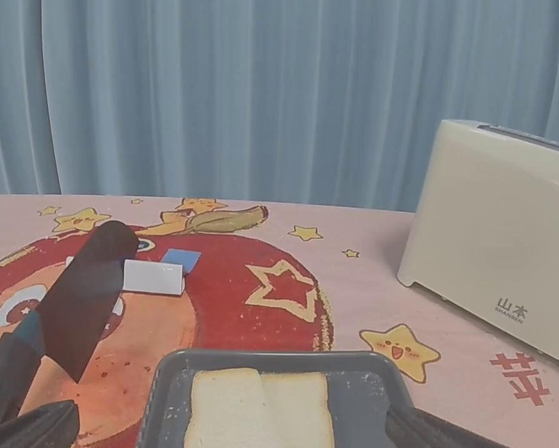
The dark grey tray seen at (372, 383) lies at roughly 20.0 cm from the camera.
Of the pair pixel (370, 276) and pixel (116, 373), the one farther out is pixel (370, 276).
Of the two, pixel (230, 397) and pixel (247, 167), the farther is pixel (247, 167).
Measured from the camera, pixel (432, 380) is 20.8 cm away.
